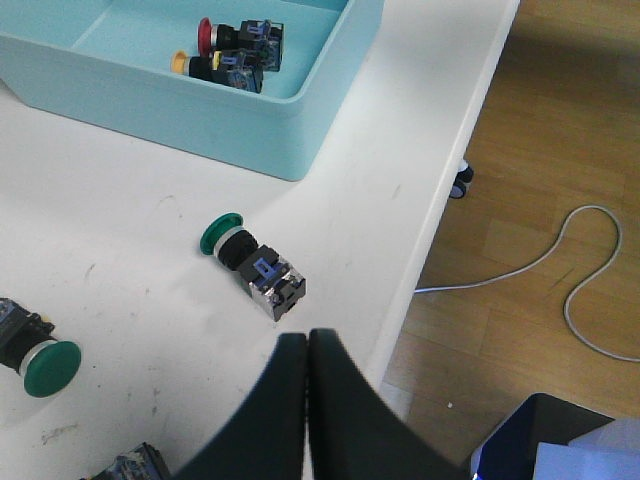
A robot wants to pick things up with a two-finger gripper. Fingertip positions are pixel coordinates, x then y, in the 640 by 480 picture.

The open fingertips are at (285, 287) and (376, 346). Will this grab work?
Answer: No

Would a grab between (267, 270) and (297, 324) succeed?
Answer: No

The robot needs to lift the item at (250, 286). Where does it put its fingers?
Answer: [[245, 313], [301, 263]]

